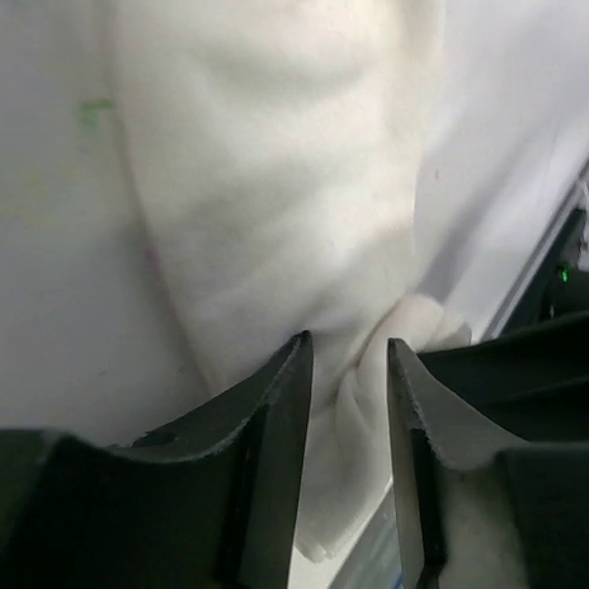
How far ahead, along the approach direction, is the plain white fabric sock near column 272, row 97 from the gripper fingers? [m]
0.029 meters
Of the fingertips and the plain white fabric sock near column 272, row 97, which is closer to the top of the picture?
the plain white fabric sock near column 272, row 97
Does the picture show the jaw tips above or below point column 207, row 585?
above
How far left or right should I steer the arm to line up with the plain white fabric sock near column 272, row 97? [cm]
1.7 centimeters left
